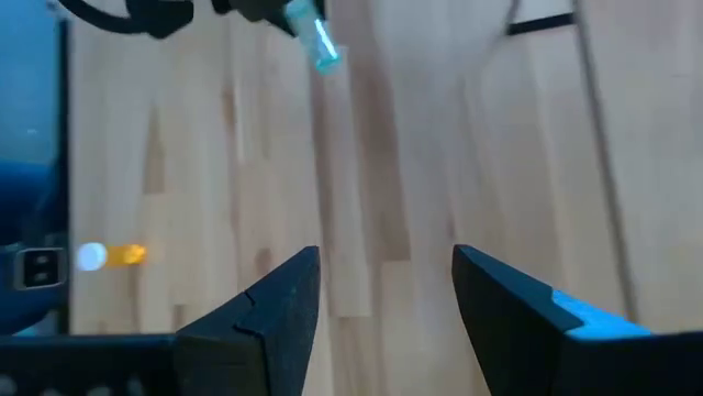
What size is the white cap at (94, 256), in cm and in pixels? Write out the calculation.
Physical size ≈ 2.9 cm
Edge pixels: (77, 256), (107, 256)
Size in pixels = 107 − 77 = 30 px
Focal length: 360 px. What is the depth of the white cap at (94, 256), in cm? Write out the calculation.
Distance from the camera = focal length × physical size ÷ size in pixels = 360 × 2.9 ÷ 30 = 34.8 cm
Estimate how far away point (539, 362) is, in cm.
6.5
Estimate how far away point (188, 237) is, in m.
0.39
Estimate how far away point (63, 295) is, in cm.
41.7
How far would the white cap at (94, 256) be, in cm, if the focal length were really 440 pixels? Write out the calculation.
Distance from the camera = focal length × physical size ÷ size in pixels = 440 × 2.9 ÷ 30 = 42.5 cm
